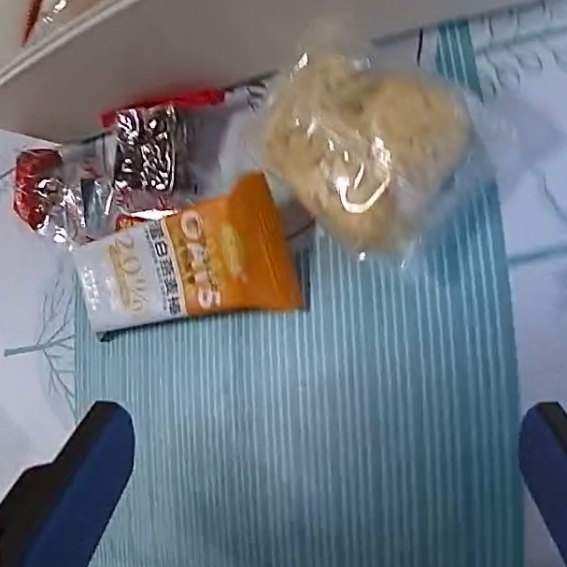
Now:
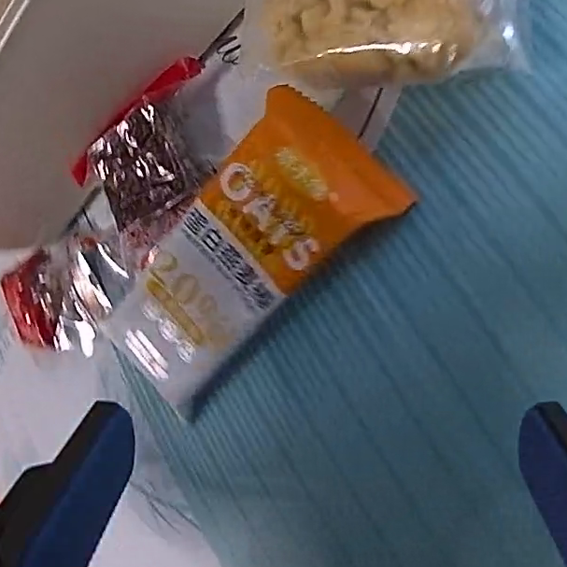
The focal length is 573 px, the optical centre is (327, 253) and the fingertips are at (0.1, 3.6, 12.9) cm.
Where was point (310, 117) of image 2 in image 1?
[263, 207]
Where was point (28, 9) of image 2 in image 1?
[119, 12]
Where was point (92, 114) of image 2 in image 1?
[135, 87]
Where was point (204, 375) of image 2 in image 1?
[119, 324]
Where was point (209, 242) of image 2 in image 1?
[158, 249]
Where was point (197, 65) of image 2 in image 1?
[223, 96]
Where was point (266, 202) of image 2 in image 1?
[203, 251]
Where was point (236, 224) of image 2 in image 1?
[179, 250]
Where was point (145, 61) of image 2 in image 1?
[189, 71]
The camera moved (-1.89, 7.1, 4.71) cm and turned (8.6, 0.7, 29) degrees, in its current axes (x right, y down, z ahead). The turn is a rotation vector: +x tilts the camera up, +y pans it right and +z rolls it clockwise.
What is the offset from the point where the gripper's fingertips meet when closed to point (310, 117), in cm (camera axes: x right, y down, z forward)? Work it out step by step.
Same point in image 1: (263, 207)
Lens distortion: small
Corrected for the turn = (263, 207) rotated by (-8.6, -0.7, -29) degrees = (263, 328)
Disparity in y = 328 - 117 = 211 px
Pixels from centre = 328 - 253 = 75 px
Depth = (focal length * move down - pixels from centre * move ahead) / disparity = (573 * 7.1 - 75 * 4.71) / 211 = (4068.3 - 353.25) / 211 = 3715.05 / 211 = 17.6 cm
Right of the camera = (x - centre x) * depth / focal length = (310 - 327) * 17.6 / 573 = -0.5 cm
Down from the camera = (y - centre y) * depth / focal length = (117 - 253) * 17.6 / 573 = -4.2 cm
From the fingertips = (right, down, depth) - fingertips = (-0.5, -4.2, 17.6) - (0.1, 3.6, 12.9) = (-0.6, -7.8, 4.7) cm
If I closed now, would that point be between the fingertips? no
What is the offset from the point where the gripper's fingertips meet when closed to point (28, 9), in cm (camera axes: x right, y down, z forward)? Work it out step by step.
Same point in image 1: (119, 12)
Lens distortion: too large to triangulate
Depth ~ 15.5 cm
Right of the camera ~ -9.7 cm
Down from the camera ~ -7.9 cm
From the fingertips = (right, down, depth) - fingertips = (-9.7, -7.9, 15.5) - (0.1, 3.6, 12.9) = (-9.8, -11.5, 2.6) cm
If I closed now, would that point be between the fingertips? no
